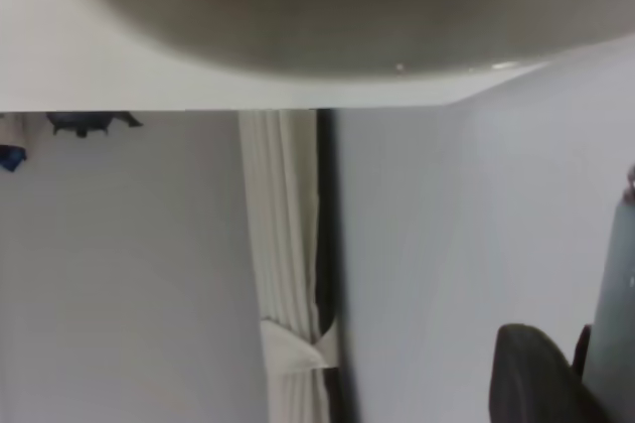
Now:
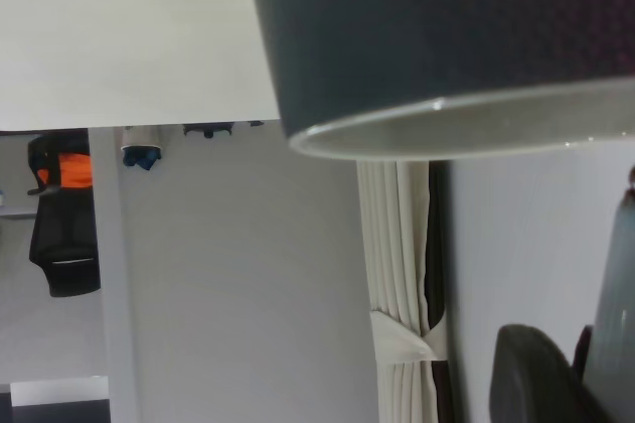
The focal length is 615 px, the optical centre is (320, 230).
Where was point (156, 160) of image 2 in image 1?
[21, 161]
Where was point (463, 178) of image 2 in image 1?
[352, 182]
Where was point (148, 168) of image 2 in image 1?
[12, 169]
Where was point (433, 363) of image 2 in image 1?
[324, 370]
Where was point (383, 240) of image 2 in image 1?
[273, 245]
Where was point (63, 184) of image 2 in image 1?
out of view
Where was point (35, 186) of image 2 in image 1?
out of view
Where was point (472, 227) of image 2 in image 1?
[361, 230]
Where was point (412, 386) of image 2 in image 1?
[303, 395]
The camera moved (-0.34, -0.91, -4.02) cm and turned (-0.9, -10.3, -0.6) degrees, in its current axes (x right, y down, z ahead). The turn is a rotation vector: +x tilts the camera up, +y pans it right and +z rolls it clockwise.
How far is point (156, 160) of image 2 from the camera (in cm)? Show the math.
In image 1: (21, 161)
Lens distortion: small
Corrected for the turn = (21, 161) rotated by (0.9, 10.3, 0.6) degrees = (148, 154)
Shift in x = 148 - 156 = -8 px, too small to triangulate
Estimated depth ≈ 152.4 cm
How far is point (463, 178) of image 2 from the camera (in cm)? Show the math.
In image 1: (352, 182)
Lens distortion: small
Corrected for the turn = (352, 182) rotated by (0.9, 10.3, 0.6) degrees = (466, 172)
Shift in y = 172 - 178 = -6 px, too small to triangulate
Estimated depth ≈ 109.8 cm
